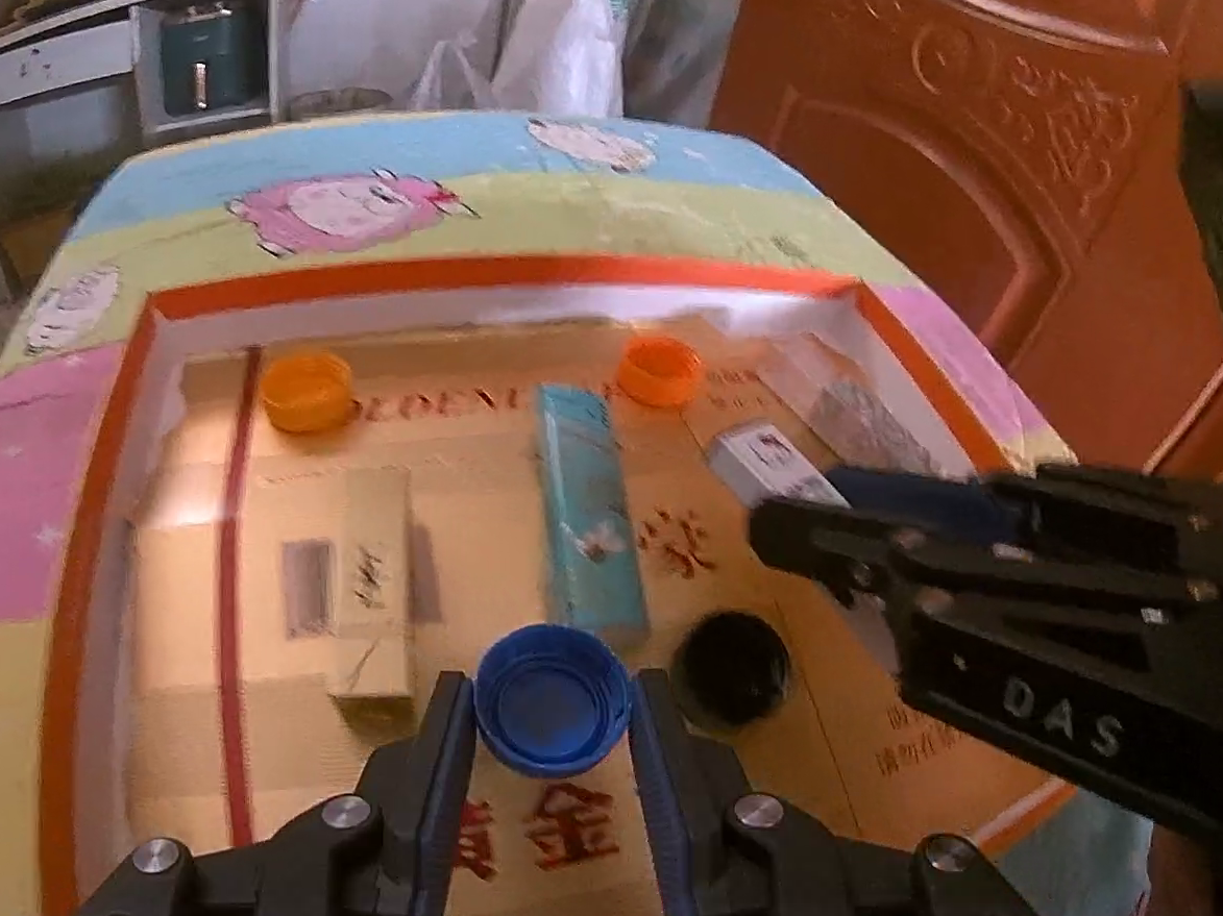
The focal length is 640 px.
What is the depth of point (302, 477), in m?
0.18
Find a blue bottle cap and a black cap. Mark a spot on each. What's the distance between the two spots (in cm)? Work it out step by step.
Blue bottle cap: at (552, 698), depth ≈ 12.4 cm
Black cap: at (734, 667), depth ≈ 15.2 cm
Offset in the image plane ≈ 4.5 cm
Depth offset = 15.2 - 12.4 = 2.8 cm
Total distance = √(offset in the image plane² + depth offset²) = √(4.5² + 2.8²) = 5.3 cm
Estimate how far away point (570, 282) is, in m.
0.23
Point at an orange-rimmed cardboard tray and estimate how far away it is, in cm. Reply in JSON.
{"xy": [88, 526], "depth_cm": 13.4}
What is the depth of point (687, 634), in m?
0.15
